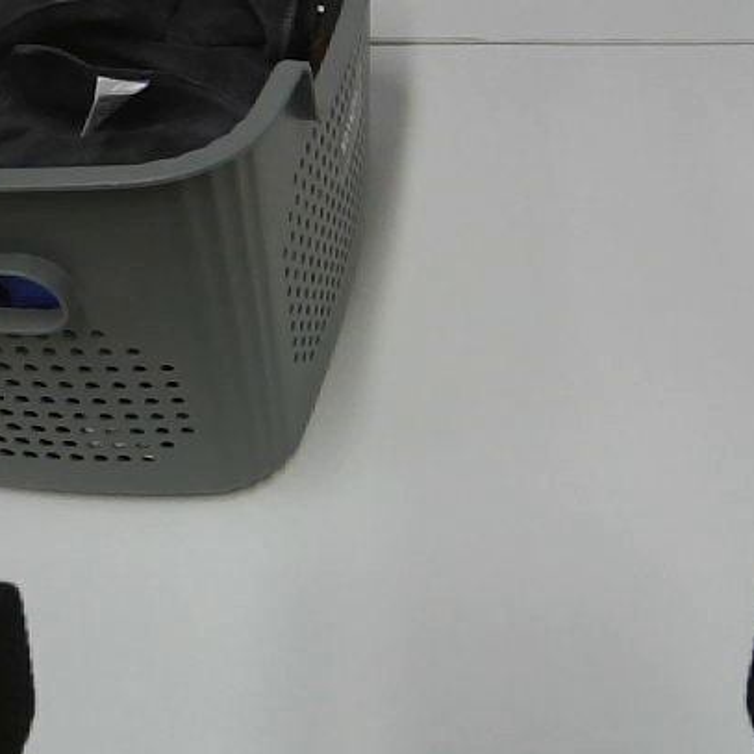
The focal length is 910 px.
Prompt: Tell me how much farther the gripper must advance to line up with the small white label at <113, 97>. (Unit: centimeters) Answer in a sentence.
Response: In the pointing direction, the distance still to close between the jaws and the small white label at <113, 97> is 37.1 cm.

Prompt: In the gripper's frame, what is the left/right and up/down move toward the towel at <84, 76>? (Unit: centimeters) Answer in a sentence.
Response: Depth aside, aligning with the towel at <84, 76> needs a move of 14.7 cm to the left and 6.2 cm up.

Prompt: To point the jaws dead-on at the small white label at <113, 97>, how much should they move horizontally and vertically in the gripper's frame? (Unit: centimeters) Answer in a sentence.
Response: You point straight at the small white label at <113, 97> after moving 13.0 cm to the left and 5.3 cm up.

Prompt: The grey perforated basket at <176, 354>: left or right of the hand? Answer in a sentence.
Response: To bring the tool in line with the grey perforated basket at <176, 354>, nudge it left.

